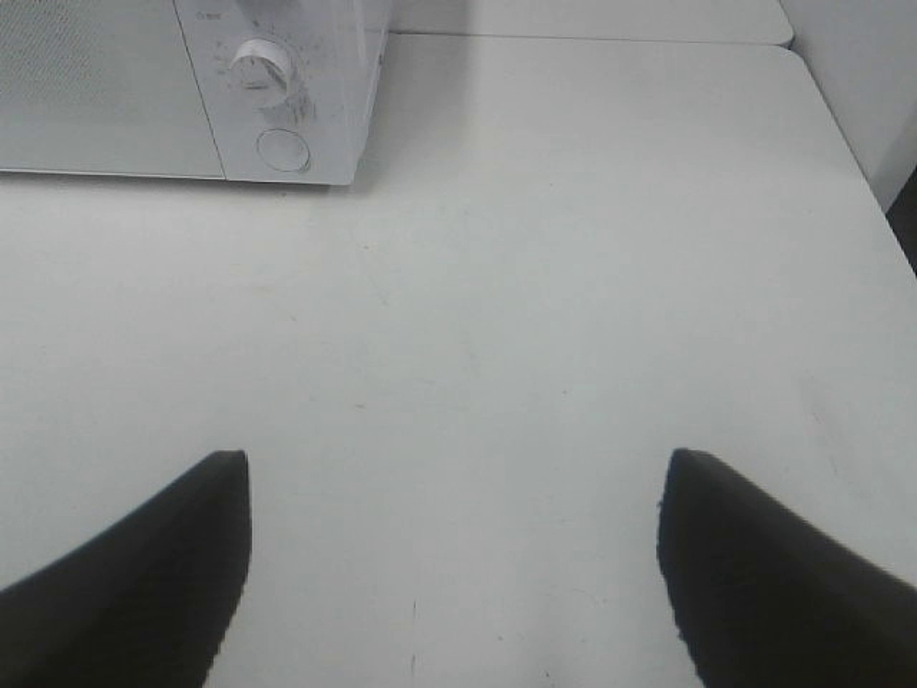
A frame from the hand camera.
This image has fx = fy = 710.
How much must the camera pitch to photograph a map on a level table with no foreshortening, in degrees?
37°
